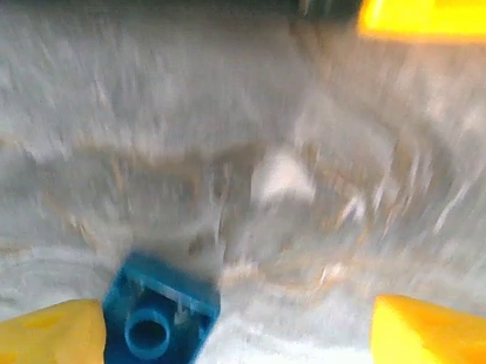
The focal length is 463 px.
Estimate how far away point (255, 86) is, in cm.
15.2
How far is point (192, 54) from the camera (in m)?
0.151
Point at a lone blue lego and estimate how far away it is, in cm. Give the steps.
Position in the image: (159, 326)
Opposite edges: (103, 299), (201, 349)
Span in pixels = √((201 - 103)² + (349 - 299)²) = 110 px
True span ≈ 3.2 cm
Distance = focal length · true span / span in pixels = 463 · 3.2 / 110 = 13.5 cm
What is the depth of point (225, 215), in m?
0.154
